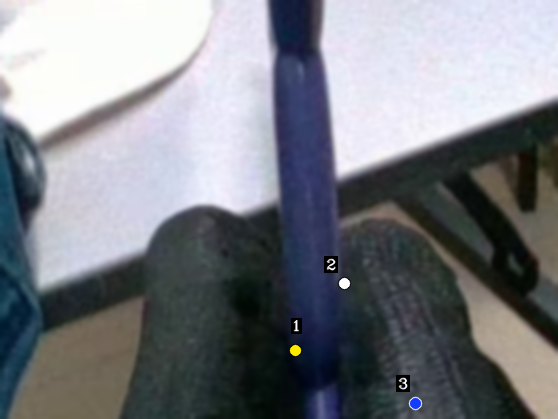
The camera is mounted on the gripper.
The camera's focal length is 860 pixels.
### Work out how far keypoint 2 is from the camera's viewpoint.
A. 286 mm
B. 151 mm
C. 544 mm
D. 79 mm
D.

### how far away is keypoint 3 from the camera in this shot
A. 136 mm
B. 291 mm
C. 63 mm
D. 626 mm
C.

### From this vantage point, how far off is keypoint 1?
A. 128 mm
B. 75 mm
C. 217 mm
B.

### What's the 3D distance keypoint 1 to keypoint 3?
15 mm

